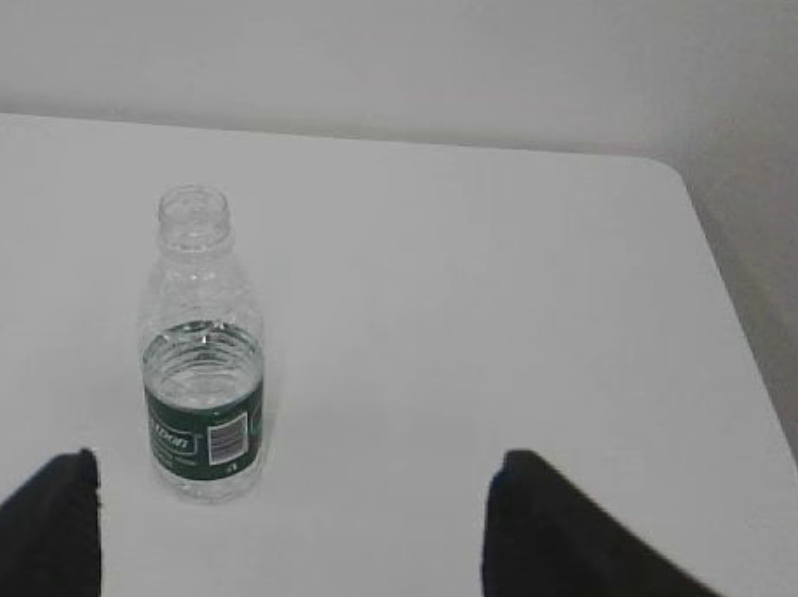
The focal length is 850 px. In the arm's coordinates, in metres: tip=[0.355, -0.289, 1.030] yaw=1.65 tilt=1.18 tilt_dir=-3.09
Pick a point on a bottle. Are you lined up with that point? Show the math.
Bottle: at (199, 354)
Going straight down, the gripper lands: below the picture
Error right in the picture: about -0.021 m
Error up in the picture: about 0.180 m
Picture right, in the arm's axes = (cos(yaw), sin(yaw)) = (cos(1.65), sin(1.65)) = (-0.079, 0.997)
Picture up, in the arm's axes = (-sin(yaw), cos(yaw)) = (-0.997, -0.079)
Move = error right * picture right + error up * picture up = -0.021 * (-0.079, 0.997) + 0.180 * (-0.997, -0.079) = (-0.178, -0.035) m
New position = tip + move = (0.355, -0.289) + (-0.178, -0.035) = (0.177, -0.324) m
Distance to move = sqrt((-0.178)^2 + (-0.035)^2) = 0.181 m
Lined up (within 0.02 m)? 0.181 >= 0.02, so no
